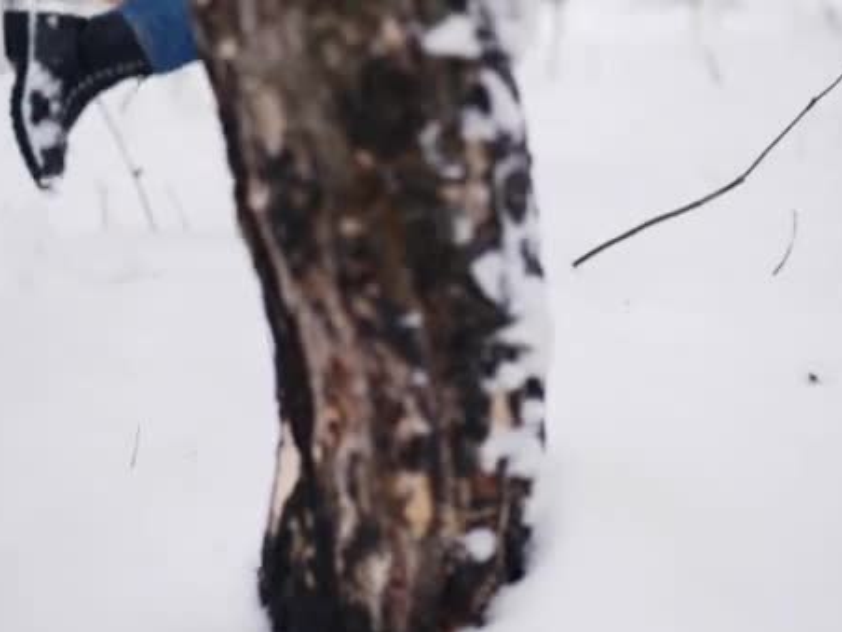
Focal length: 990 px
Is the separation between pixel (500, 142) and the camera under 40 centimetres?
No
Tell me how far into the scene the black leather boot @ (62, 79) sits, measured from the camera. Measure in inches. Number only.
66.3
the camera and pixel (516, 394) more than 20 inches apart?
Yes
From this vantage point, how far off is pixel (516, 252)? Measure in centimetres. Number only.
88.6
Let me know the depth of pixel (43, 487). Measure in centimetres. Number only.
132.6
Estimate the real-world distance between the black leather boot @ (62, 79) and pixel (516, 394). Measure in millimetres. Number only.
1146
